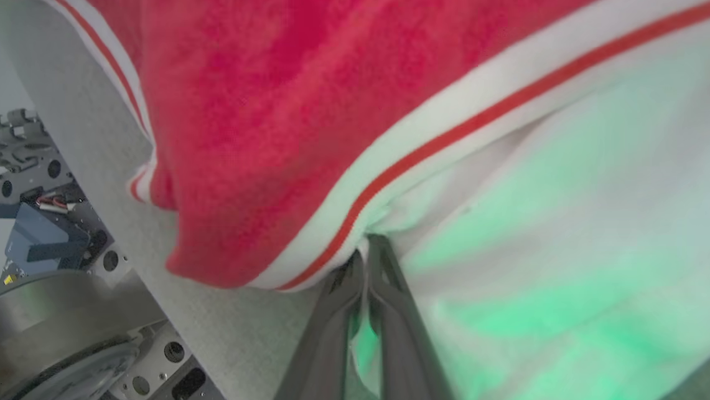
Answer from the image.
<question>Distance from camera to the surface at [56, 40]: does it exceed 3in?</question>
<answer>Yep.</answer>
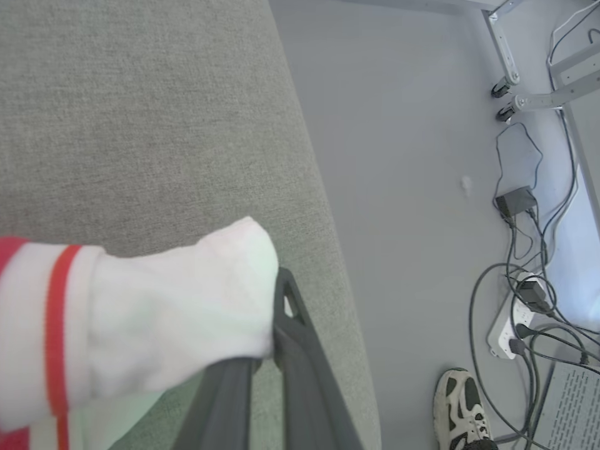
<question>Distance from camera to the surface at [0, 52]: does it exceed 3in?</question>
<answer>Yep.</answer>
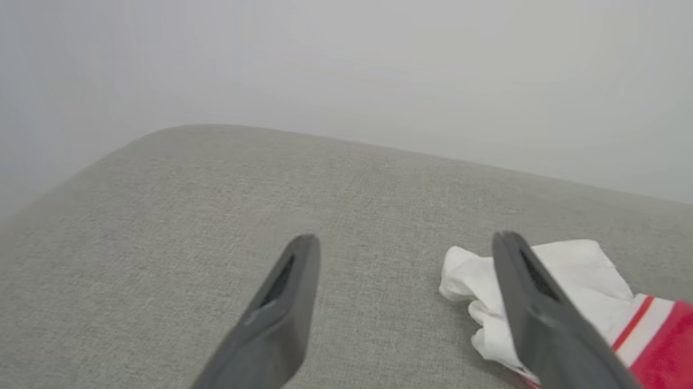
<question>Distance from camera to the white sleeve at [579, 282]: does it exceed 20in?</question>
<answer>Nope.</answer>
